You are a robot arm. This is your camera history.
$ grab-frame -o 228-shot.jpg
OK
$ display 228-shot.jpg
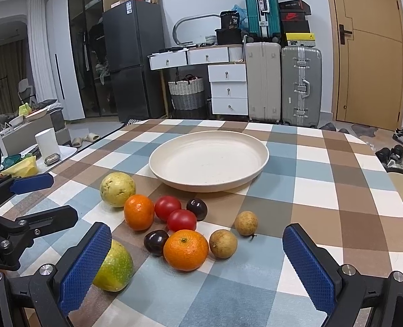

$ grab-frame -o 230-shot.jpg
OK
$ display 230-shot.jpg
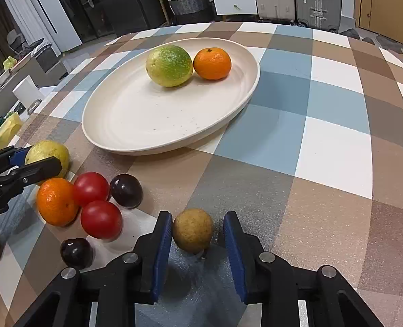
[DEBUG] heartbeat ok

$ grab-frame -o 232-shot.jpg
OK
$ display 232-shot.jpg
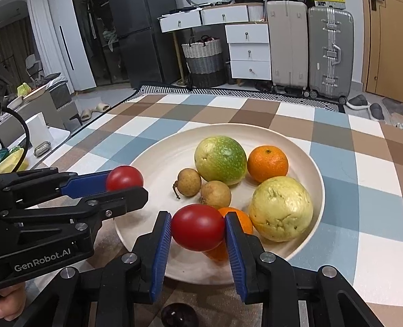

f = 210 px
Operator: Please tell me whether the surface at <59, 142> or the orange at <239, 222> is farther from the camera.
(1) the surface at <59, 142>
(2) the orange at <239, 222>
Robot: (1) the surface at <59, 142>
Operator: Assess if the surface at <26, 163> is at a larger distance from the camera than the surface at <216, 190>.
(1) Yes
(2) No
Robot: (1) Yes
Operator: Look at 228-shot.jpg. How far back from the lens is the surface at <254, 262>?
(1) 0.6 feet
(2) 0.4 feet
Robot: (1) 0.6 feet
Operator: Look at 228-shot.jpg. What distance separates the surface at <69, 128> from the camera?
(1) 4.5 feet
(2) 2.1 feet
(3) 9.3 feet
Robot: (3) 9.3 feet
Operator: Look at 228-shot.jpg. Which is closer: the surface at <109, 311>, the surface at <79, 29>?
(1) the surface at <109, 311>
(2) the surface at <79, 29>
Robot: (1) the surface at <109, 311>
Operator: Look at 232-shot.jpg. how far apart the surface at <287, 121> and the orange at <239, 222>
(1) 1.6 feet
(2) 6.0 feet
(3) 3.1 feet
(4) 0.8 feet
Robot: (4) 0.8 feet
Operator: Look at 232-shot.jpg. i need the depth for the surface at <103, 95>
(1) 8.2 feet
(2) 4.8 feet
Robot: (1) 8.2 feet
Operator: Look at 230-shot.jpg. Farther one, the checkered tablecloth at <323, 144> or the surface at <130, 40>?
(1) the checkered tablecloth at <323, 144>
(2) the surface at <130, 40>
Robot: (2) the surface at <130, 40>
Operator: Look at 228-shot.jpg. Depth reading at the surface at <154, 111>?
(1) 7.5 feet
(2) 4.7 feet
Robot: (1) 7.5 feet
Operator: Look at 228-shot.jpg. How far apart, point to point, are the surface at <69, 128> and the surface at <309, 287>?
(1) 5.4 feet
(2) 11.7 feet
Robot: (2) 11.7 feet
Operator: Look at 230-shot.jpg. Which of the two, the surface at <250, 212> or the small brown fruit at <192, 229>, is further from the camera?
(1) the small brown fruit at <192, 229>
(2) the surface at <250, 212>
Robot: (2) the surface at <250, 212>
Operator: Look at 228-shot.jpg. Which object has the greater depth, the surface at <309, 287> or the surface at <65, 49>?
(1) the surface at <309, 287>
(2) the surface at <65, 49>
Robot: (2) the surface at <65, 49>
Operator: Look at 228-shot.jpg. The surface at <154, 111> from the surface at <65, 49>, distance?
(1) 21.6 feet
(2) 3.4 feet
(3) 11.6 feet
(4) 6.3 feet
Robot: (4) 6.3 feet
